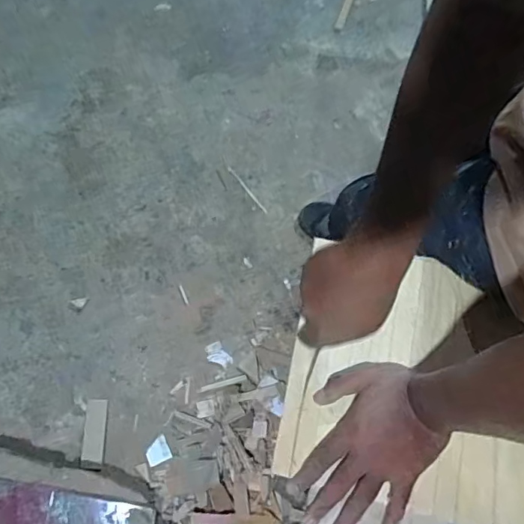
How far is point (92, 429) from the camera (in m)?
1.17
